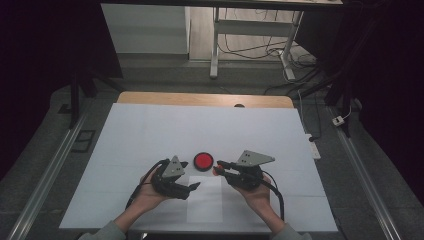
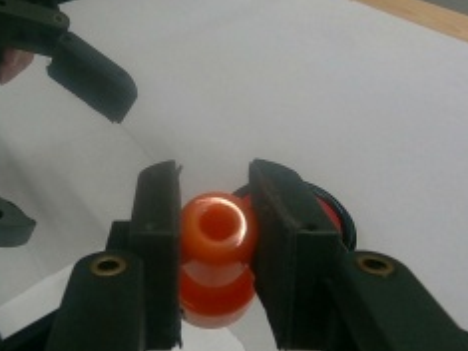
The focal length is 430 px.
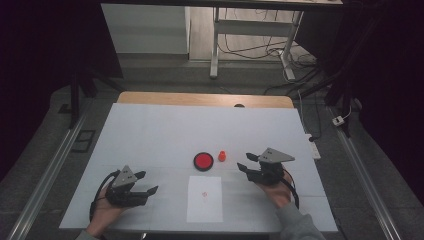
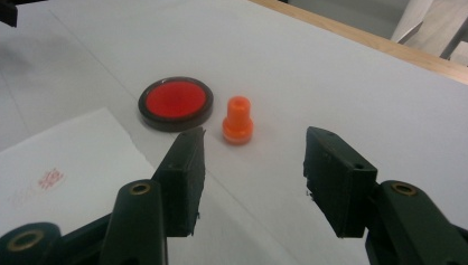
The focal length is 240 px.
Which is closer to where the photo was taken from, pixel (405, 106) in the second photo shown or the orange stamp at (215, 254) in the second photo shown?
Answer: orange stamp at (215, 254) in the second photo shown
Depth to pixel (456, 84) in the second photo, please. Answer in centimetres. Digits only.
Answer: 34.9
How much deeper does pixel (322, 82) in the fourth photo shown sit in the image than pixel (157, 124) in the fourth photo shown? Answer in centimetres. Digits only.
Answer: 6.6
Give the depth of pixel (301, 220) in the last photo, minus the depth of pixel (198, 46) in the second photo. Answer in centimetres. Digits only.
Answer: -23.3
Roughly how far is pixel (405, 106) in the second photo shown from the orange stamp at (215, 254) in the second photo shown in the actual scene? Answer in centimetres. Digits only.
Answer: 27.7
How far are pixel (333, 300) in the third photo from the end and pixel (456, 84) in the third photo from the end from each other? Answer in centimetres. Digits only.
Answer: 32.6
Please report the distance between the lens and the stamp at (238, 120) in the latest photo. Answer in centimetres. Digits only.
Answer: 19.2
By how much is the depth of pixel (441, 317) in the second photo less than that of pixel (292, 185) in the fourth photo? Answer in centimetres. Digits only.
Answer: 11.8
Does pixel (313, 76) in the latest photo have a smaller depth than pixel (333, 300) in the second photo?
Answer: No
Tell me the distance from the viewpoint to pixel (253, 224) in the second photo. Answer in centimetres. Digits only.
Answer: 9.1
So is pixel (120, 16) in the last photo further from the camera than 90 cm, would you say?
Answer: No
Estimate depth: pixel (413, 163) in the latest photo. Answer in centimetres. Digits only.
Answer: 19.6
